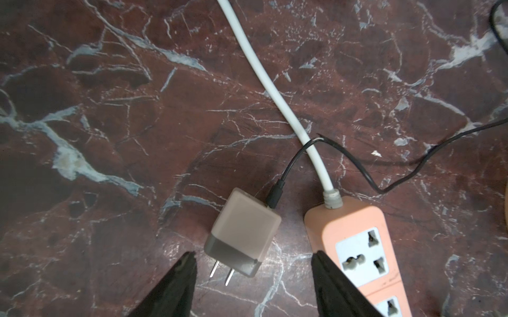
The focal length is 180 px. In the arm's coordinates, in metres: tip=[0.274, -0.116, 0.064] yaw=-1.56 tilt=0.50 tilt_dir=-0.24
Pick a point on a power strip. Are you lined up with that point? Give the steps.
Power strip: pixel (354, 219)
Going straight down, the gripper lands at: (247, 236)
Error right in the image ~ 0.074 m
Error up in the image ~ 0.010 m
Image right, in the arm's axes = (cos(yaw), sin(yaw)) = (cos(-1.56), sin(-1.56)) = (0.011, -1.000)
Image up, in the arm's axes = (-sin(yaw), cos(yaw)) = (1.000, 0.011)
Move = error right * image right + error up * image up = 0.074 * (0.011, -1.000) + 0.010 * (1.000, 0.011) = (0.011, -0.074) m
Goal = tip + move = (0.274, -0.116) + (0.011, -0.074) = (0.285, -0.190) m
Distance to move = sqrt(0.011**2 + (-0.074)**2) = 0.075 m
Lined up (within 0.02 m)? 0.075 >= 0.02, so no
